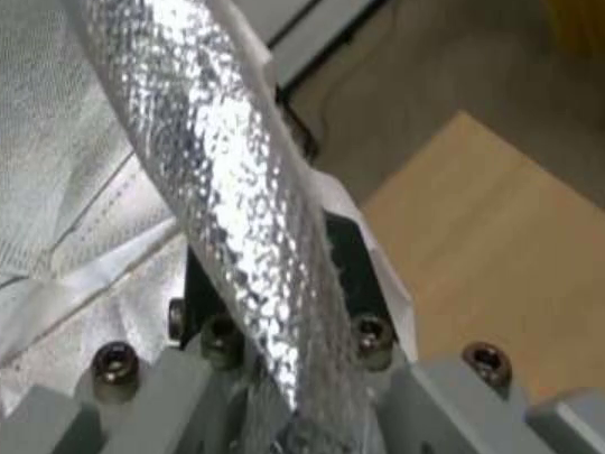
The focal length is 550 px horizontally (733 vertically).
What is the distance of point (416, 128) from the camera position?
6.710 feet

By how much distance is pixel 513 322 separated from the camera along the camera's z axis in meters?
0.507

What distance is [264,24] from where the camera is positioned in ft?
8.713

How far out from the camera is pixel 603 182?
58.85 inches

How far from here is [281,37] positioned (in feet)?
8.547

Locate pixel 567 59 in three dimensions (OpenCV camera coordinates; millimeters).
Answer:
(819, -398, 1833)

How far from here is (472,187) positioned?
0.629 metres

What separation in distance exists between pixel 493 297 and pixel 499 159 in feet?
0.520

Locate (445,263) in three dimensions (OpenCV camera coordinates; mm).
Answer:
(141, 27, 586)

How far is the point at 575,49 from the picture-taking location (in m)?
1.818

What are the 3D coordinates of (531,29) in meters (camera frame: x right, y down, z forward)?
(0.787, -0.521, 2.015)

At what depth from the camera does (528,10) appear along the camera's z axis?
2097 mm

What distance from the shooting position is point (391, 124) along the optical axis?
84.31 inches
